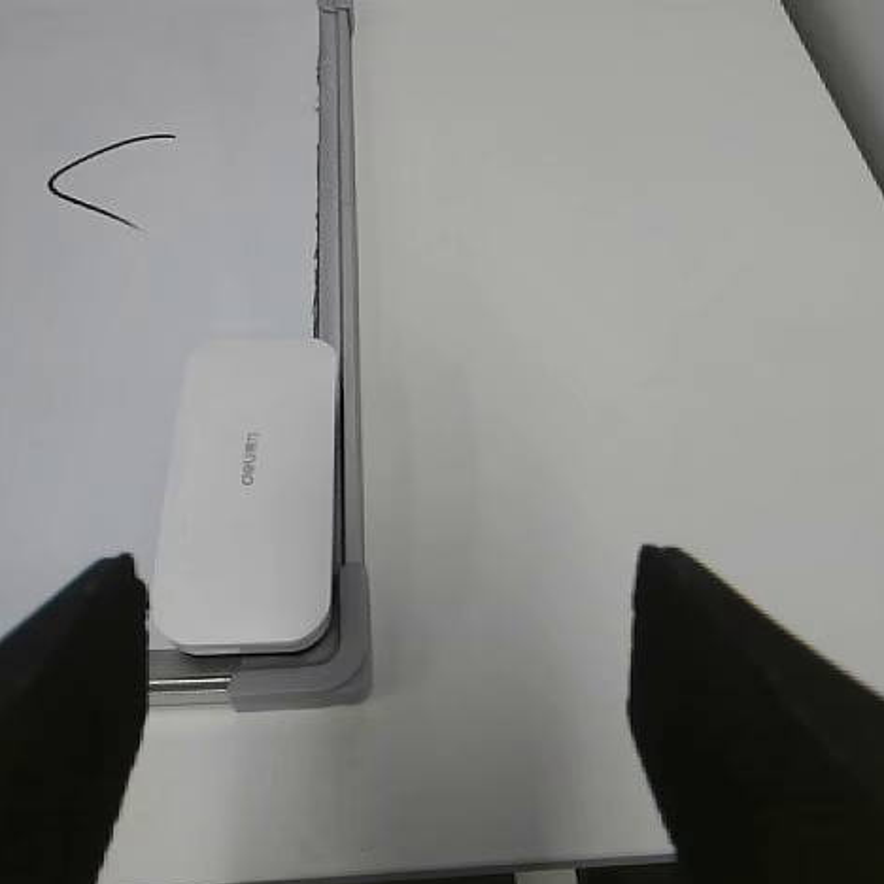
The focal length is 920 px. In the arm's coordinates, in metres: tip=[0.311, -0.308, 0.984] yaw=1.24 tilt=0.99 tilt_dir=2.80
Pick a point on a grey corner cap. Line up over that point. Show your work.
Grey corner cap: at (327, 669)
Where the gripper would land: (365, 848)
Gap right in the picture ≈ -0.013 m
Gap up in the picture ≈ 0.053 m
Picture right, in the arm's axes = (cos(yaw), sin(yaw)) = (cos(1.24), sin(1.24)) = (0.325, 0.946)
Picture up, in the arm's axes = (-sin(yaw), cos(yaw)) = (-0.946, 0.325)
Move = gap right · picture right + gap up · picture up = -0.013 · (0.325, 0.946) + 0.053 · (-0.946, 0.325) = (-0.054, 0.005) m
Goal = tip + move = (0.311, -0.308) + (-0.054, 0.005) = (0.257, -0.303) m
Distance to move = √((-0.054)² + 0.005²) = 0.054 m
Already lined up (within 0.02 m)? 0.054 ≥ 0.02, so no
